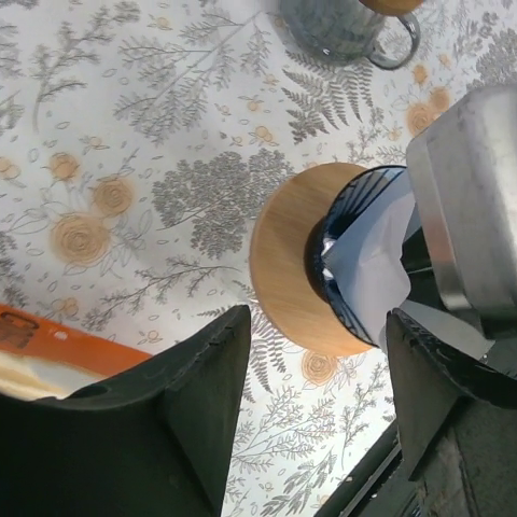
**Question:** Advance the TCP 2 inches along its approach direction: would it remain short of the orange box at x=38, y=334?
**Answer:** yes

**Question:** Is the gripper's aim off the round wooden collar at x=302, y=201 by no more than 0.7 inches?
**Answer:** no

**Question:** How far must I push the gripper forward so the fingertips line up with the round wooden collar at x=302, y=201 in inches?
**Answer:** 4.1 inches

